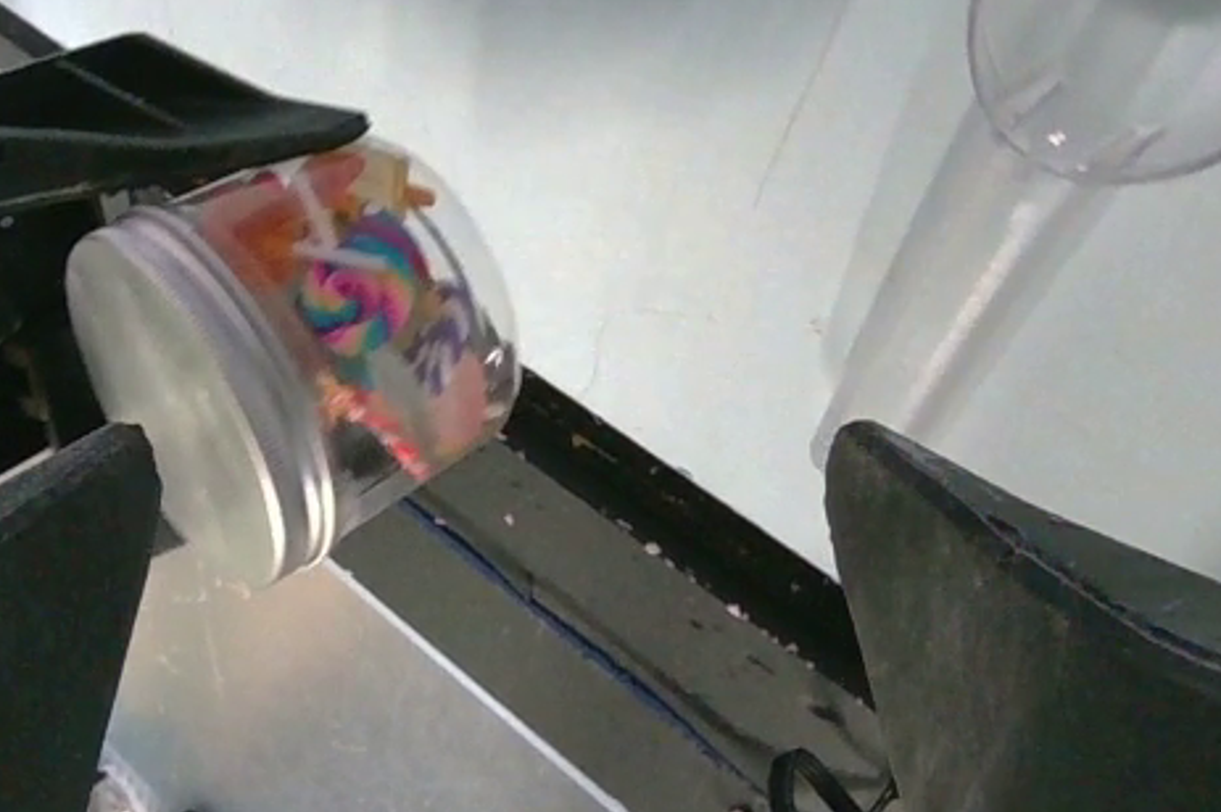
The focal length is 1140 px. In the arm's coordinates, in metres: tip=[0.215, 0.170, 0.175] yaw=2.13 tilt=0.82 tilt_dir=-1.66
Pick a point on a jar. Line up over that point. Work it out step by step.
Jar: at (288, 367)
Where the gripper would land: (956, 150)
Offset right in the image ≈ -0.065 m
Offset up in the image ≈ -0.019 m
Image right, in the arm's axes = (cos(yaw), sin(yaw)) = (cos(2.13), sin(2.13)) = (-0.531, 0.848)
Image up, in the arm's axes = (-sin(yaw), cos(yaw)) = (-0.848, -0.531)
Move = offset right × image right + offset up × image up = -0.065 × (-0.531, 0.848) + (-0.019) × (-0.848, -0.531) = (0.051, -0.045) m
New position = tip + move = (0.215, 0.170) + (0.051, -0.045) = (0.266, 0.125) m
Distance to move = √(0.051² + (-0.045)²) = 0.068 m
Lined up already (within 0.02 m)? 0.068 ≥ 0.02, so no
